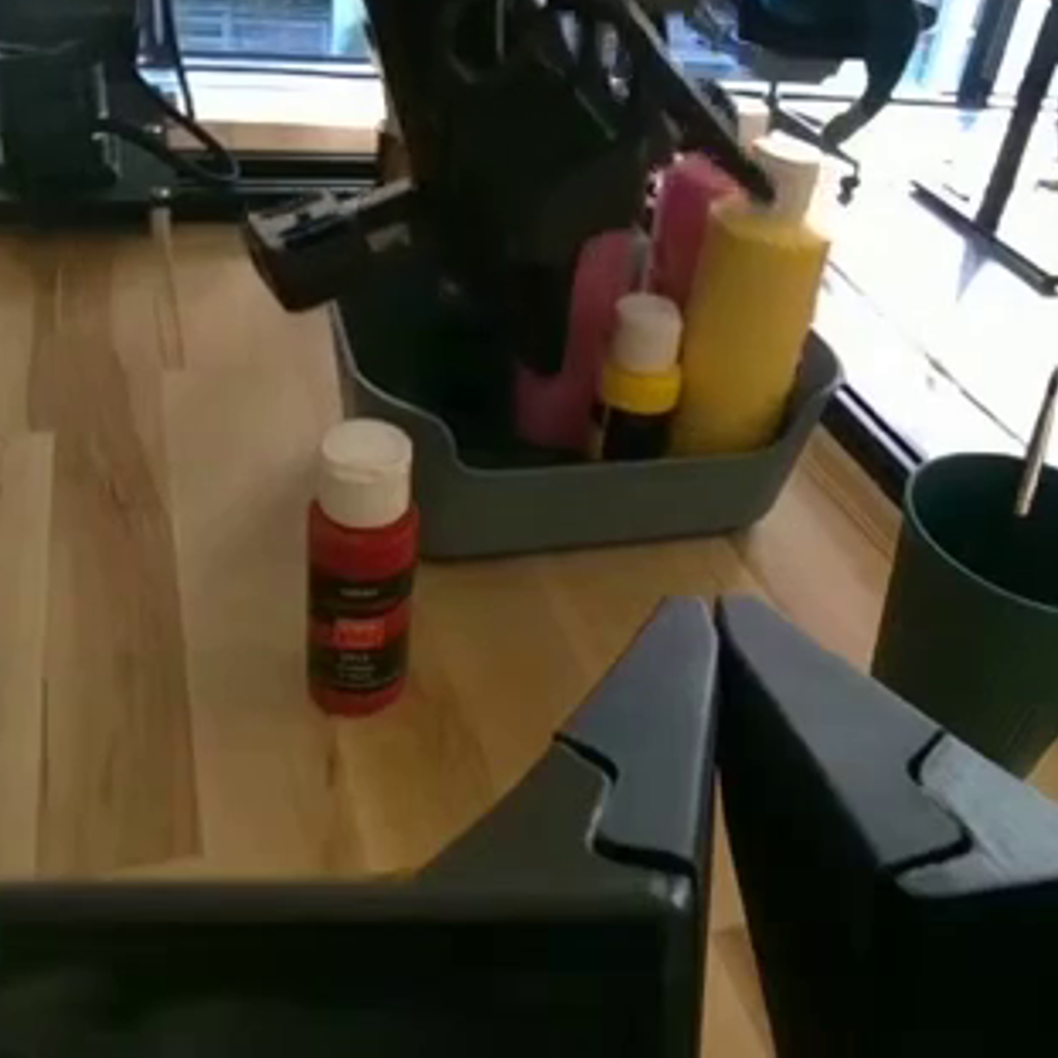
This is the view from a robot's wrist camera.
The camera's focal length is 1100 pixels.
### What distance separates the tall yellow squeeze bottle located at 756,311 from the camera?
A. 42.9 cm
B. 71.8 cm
A

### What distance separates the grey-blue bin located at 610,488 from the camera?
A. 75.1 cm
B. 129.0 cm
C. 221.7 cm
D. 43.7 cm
D

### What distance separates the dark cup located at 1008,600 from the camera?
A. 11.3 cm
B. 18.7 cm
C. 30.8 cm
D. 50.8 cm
C

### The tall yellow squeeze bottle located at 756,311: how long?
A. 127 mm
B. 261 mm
A

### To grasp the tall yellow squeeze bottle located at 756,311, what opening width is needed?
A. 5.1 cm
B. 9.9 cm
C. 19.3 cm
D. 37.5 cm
A

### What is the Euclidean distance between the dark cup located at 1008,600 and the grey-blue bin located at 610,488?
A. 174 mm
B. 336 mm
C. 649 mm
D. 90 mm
A

